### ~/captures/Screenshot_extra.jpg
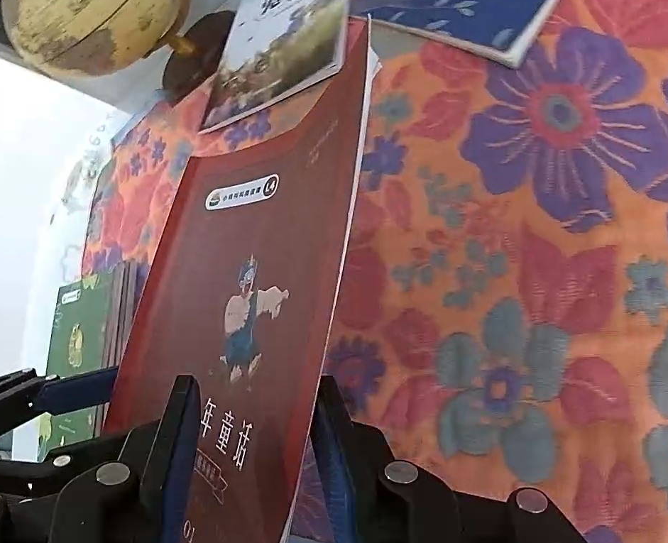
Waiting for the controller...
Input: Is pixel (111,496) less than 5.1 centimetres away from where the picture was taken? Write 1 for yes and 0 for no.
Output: 0
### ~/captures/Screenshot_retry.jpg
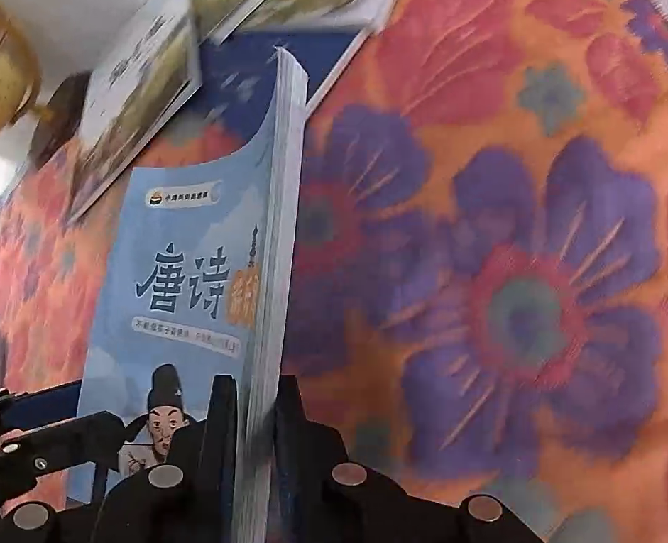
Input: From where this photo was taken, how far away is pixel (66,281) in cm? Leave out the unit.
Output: 29.1
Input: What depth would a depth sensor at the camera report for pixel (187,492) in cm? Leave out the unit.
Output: 7.0
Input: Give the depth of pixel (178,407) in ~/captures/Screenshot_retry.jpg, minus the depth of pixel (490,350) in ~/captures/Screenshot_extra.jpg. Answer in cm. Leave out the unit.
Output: -3.3
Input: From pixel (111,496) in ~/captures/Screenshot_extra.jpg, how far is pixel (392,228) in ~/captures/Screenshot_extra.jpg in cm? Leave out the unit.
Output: 19.7
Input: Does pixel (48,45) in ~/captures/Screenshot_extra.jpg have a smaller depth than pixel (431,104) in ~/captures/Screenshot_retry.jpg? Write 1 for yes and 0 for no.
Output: 0
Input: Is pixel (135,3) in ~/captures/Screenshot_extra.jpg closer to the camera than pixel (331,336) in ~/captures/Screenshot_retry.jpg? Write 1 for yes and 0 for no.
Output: 0
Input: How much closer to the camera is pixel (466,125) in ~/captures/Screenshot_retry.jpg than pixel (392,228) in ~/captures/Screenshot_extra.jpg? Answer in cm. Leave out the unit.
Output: 8.5
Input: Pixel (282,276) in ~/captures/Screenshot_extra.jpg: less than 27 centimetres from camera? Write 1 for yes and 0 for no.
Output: 1
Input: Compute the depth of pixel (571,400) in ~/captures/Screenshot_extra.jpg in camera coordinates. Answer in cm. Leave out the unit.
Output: 15.7
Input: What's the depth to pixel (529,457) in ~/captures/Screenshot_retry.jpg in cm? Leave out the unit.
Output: 11.3
